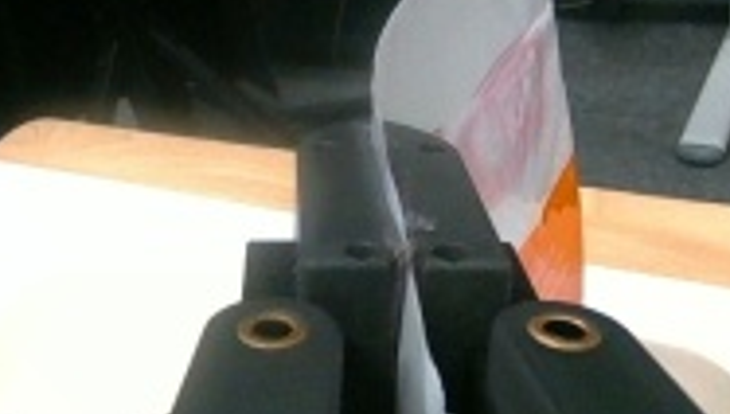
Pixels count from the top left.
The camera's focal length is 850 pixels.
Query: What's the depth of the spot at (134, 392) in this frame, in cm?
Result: About 31.5 centimetres
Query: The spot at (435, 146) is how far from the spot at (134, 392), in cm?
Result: About 23.8 centimetres
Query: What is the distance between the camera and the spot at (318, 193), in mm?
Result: About 96 millimetres
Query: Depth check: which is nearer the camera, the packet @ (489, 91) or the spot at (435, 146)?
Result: The spot at (435, 146)
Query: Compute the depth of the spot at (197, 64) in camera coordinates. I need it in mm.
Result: About 1563 millimetres
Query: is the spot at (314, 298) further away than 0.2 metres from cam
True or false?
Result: False
